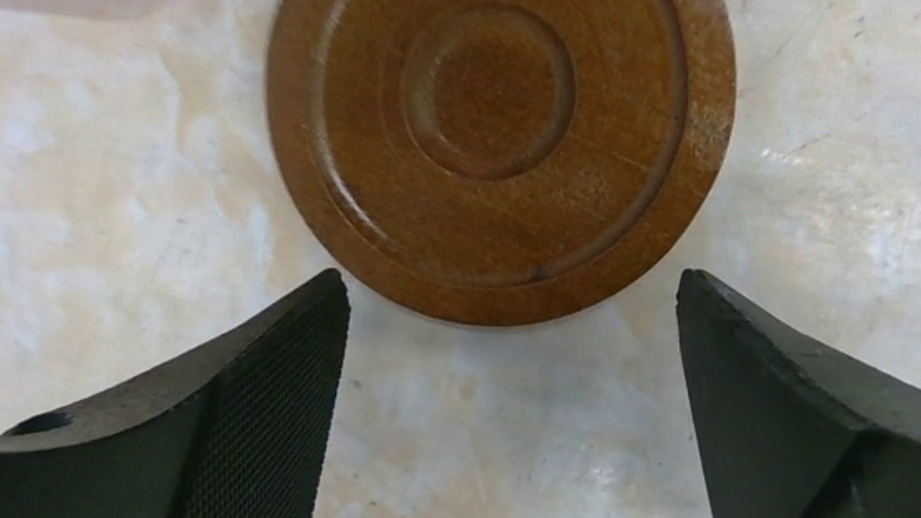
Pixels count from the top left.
### Along the approach direction, how far must the gripper still advance to reach the dark brown coaster @ (x=503, y=80) (centimeters)?
Approximately 4.5 cm

### Could you work out how far sideways the hand must move to line up with the dark brown coaster @ (x=503, y=80) (centimeters)?
Left 0.2 cm

